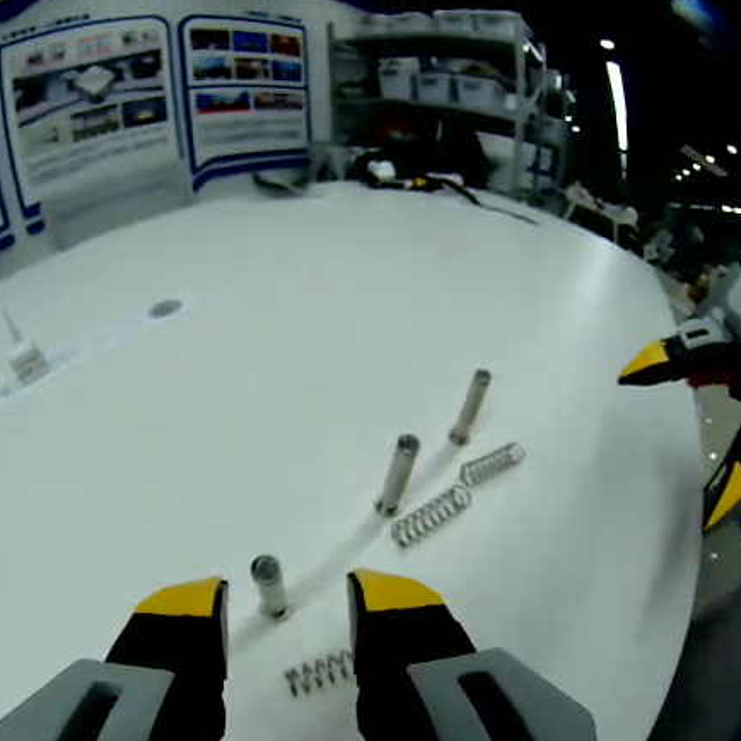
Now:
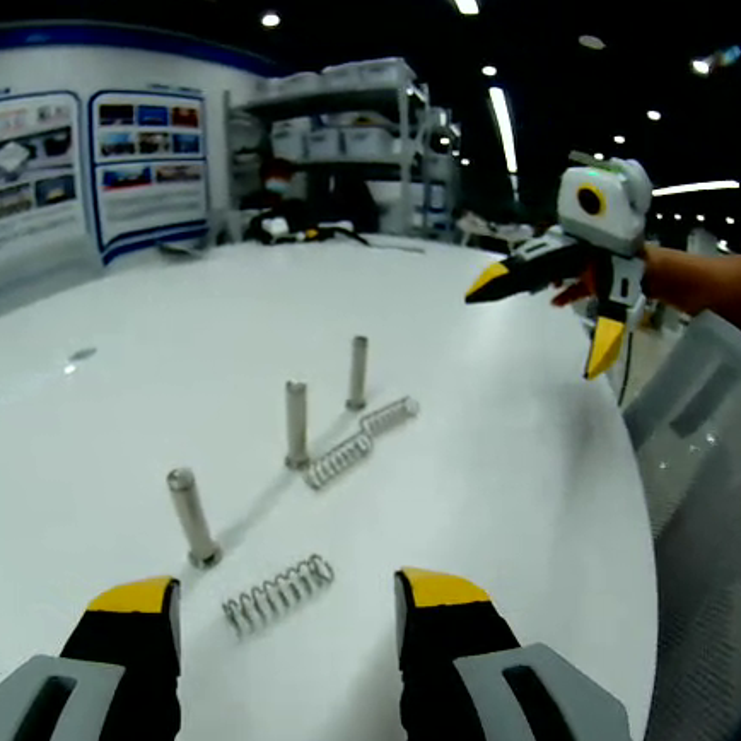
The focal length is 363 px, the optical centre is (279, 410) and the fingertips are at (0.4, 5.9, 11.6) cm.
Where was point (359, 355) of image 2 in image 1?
[476, 394]
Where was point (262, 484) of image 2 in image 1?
[346, 530]
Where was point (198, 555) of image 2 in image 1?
[269, 608]
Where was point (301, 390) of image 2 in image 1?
[412, 444]
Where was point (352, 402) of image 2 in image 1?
[456, 433]
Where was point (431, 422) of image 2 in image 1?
[534, 477]
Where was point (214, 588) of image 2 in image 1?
[279, 649]
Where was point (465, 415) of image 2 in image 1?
[567, 474]
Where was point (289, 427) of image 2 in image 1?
[389, 479]
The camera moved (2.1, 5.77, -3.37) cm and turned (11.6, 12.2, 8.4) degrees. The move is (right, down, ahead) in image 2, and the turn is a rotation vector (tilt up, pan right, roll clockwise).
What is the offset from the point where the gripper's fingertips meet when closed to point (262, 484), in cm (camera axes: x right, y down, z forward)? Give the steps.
Match in image 1: (346, 530)
Lens distortion: small
Corrected for the turn = (346, 530) rotated by (-11.6, -12.2, -8.4) degrees = (294, 608)
Disparity in y = 608 - 484 = 124 px
Pixels from centre = 608 - 410 = 198 px
Depth = (focal length * move down - pixels from centre * move ahead) / disparity = (363 * 5.77 - 198 * (-3.37)) / 124 = (2094.51 - (-667.26)) / 124 = 2761.77 / 124 = 22.3 cm
Right of the camera = (x - centre x) * depth / focal length = (262 - 279) * 22.3 / 363 = -1.0 cm
Down from the camera = (y - centre y) * depth / focal length = (484 - 410) * 22.3 / 363 = 4.5 cm
From the fingertips = (right, down, depth) - fingertips = (-1.0, 4.5, 22.3) - (0.4, 5.9, 11.6) = (-1.4, -1.4, 10.7) cm
If I closed now, would that point be between the fingertips? no
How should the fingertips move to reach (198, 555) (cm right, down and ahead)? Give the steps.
Match in image 1: (269, 608)
Lens distortion: too large to triangulate
Depth by eye ≈ 16.2 cm
Right of the camera ≈ -3.9 cm
Down from the camera ≈ 7.0 cm
From the fingertips = (right, down, depth) - fingertips = (-3.9, 7.0, 16.2) - (0.4, 5.9, 11.6) = (-4.3, 1.1, 4.6) cm
If I closed now, would that point be between the fingertips? no
